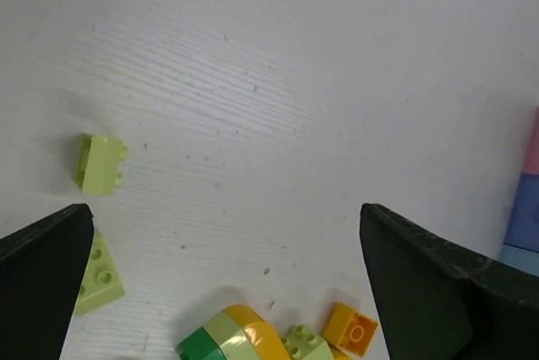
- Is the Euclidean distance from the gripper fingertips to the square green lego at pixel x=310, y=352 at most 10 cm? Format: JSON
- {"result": false}
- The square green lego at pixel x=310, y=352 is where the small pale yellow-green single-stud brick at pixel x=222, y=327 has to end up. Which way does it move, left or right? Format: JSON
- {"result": "right"}
